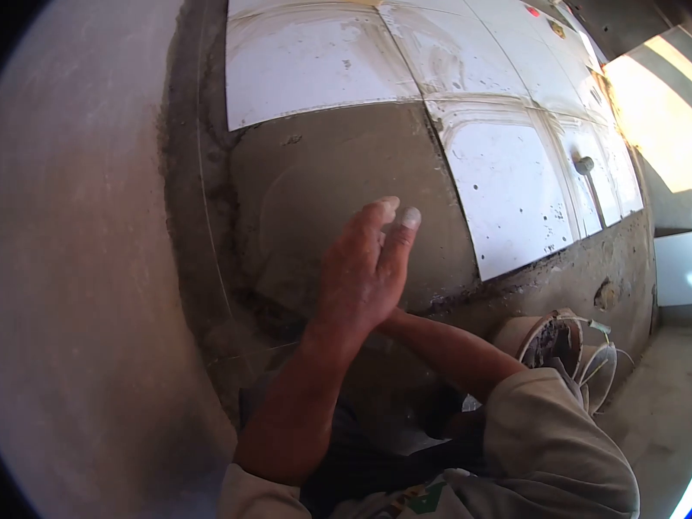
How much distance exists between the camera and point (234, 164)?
549 millimetres

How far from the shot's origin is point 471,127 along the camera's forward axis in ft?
2.004

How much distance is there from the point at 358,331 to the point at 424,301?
0.412 metres

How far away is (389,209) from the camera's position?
25.6 centimetres

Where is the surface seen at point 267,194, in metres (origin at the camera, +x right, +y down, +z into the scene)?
(-0.170, -0.139, 0.541)

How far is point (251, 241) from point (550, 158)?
0.950 meters

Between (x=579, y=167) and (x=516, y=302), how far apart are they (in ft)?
2.002

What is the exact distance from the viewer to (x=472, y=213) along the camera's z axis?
0.597 m

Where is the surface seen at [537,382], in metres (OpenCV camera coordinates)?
(0.206, 0.134, 0.212)

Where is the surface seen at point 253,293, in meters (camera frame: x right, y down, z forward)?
(-0.193, 0.070, 0.529)

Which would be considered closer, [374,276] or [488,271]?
[374,276]

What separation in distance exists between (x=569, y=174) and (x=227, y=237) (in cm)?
110.4

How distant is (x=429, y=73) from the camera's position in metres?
0.616

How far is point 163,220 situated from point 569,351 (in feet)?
3.534

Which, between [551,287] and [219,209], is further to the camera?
[551,287]

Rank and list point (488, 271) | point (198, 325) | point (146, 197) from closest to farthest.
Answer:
point (146, 197) < point (198, 325) < point (488, 271)

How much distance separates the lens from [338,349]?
0.206 metres

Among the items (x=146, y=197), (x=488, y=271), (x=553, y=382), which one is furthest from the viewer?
(x=488, y=271)

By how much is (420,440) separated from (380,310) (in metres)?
0.624

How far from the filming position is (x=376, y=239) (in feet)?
0.738

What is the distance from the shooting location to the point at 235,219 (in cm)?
54.6

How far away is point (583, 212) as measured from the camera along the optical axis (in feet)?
2.210
